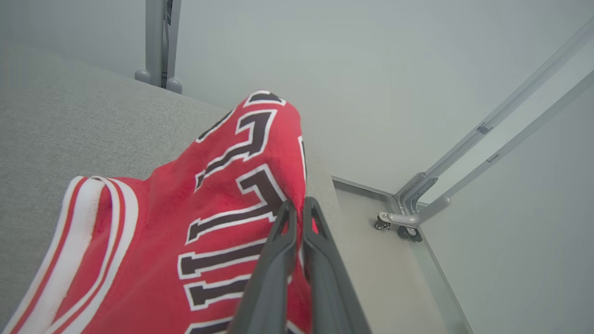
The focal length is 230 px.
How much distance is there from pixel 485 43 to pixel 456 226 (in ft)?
1.77

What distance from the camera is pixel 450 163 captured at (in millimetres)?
871

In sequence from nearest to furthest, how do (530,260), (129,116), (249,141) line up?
1. (249,141)
2. (129,116)
3. (530,260)

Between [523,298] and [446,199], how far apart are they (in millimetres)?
358

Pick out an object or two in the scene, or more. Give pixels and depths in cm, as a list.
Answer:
- castor (408, 229): 92.1 cm
- fabric (185, 204): 13.6 cm

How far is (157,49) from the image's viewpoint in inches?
22.17

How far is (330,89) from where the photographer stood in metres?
0.66

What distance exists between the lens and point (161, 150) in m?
0.28

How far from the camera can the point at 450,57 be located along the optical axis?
61.0cm

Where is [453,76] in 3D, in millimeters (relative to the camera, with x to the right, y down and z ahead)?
(458, -316, 649)

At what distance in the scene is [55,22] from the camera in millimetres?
489

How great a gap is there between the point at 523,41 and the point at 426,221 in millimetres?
615

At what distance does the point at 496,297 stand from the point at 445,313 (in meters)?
0.25

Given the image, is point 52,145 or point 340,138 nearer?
point 52,145

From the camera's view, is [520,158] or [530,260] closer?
[530,260]

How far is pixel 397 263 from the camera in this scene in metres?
0.84

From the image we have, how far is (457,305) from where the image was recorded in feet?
2.15

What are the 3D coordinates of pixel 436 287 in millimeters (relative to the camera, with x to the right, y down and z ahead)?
(508, 368, 810)
